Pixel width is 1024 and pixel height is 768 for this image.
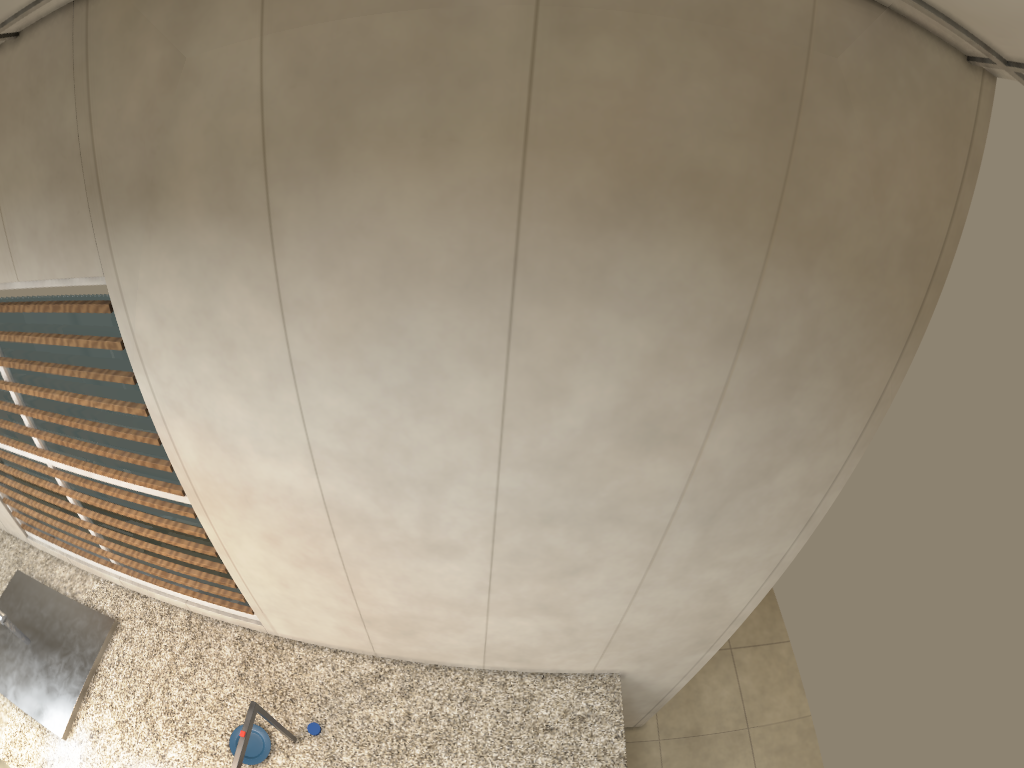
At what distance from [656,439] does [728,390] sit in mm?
189

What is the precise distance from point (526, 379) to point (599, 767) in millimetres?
1547

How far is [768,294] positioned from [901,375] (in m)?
0.477

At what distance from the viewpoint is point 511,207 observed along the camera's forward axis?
29.44 inches

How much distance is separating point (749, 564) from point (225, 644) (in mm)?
2089

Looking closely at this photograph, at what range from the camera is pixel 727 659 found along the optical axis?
261.9 cm

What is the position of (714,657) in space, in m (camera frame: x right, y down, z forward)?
(1.338, 1.808, 2.639)

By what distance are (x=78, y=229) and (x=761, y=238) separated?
1.436m

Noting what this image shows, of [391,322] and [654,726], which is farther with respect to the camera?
[654,726]

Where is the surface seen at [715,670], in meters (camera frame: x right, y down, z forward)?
(1.322, 1.862, 2.558)

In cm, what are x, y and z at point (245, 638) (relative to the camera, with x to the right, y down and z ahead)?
(-116.3, 111.0, 167.8)

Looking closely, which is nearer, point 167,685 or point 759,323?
point 759,323

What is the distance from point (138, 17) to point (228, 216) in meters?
0.470

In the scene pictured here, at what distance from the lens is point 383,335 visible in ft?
2.919

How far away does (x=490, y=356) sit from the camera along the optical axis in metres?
0.908

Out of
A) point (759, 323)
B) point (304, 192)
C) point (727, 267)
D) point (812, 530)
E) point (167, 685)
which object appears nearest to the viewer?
point (304, 192)

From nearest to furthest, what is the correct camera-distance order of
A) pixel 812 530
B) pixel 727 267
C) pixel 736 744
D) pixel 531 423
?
pixel 727 267, pixel 531 423, pixel 812 530, pixel 736 744

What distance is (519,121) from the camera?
0.668 meters

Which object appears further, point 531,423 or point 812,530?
point 812,530

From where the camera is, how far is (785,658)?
8.468 ft

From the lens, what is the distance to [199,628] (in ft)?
5.441

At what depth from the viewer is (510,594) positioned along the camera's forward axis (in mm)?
1374

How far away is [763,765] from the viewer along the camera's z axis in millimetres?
1964
